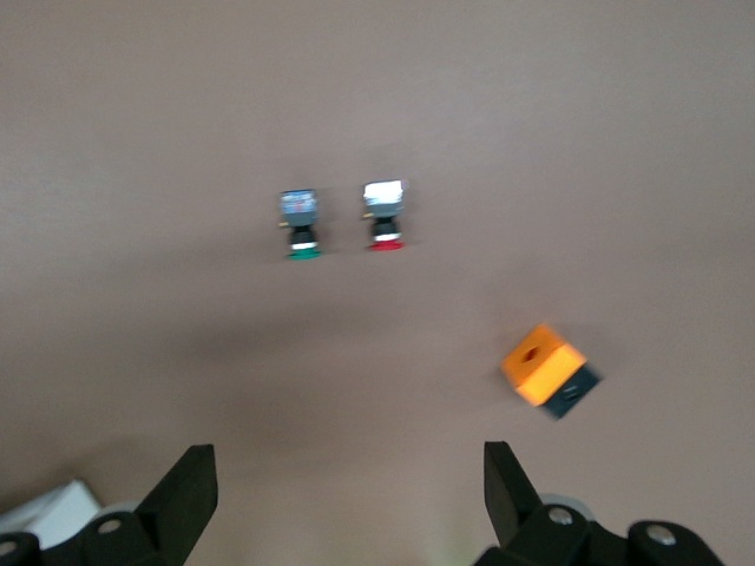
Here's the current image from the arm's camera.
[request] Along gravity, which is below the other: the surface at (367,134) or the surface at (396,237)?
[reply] The surface at (367,134)
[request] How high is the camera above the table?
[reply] Approx. 542 millimetres
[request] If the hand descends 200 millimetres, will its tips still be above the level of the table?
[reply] Yes
